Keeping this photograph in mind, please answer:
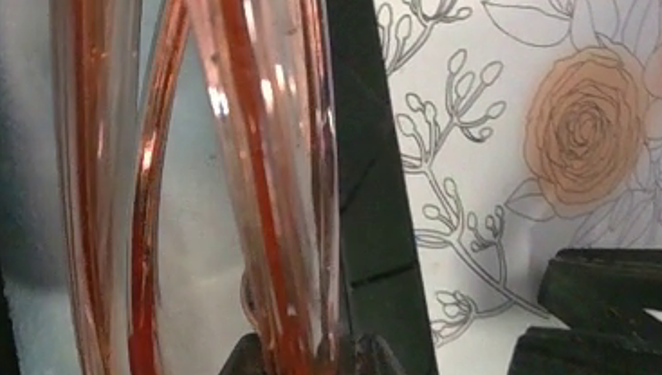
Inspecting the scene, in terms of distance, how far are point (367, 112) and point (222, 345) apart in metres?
0.042

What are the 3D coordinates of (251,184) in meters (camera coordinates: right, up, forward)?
(-0.009, 0.000, 0.087)

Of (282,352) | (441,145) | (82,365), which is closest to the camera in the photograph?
(282,352)

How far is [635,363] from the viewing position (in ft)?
0.506

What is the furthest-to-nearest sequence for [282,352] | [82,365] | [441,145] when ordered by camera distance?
[441,145] > [82,365] > [282,352]

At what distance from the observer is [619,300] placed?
0.180 meters

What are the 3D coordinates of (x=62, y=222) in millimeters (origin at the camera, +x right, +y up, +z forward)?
(-36, -5, 104)

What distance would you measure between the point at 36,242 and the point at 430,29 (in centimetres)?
8.9

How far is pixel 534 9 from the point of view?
17.0 centimetres

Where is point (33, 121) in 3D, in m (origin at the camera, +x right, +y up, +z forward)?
(-0.038, 0.008, 0.097)

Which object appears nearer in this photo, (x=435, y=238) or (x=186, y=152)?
(x=186, y=152)

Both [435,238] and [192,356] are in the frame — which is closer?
[192,356]

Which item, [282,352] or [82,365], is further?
[82,365]

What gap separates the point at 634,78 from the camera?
0.623 ft

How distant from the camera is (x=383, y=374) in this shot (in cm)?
8.1

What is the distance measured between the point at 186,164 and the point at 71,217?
0.054 ft

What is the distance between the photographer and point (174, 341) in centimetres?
11.3

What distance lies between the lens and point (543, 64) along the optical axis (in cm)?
17.5

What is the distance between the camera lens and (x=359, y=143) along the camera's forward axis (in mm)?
126

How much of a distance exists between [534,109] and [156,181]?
0.336 ft

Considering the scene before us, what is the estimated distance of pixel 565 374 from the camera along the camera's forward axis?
162 mm

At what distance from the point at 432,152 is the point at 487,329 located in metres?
0.048

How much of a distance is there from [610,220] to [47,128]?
5.78 inches
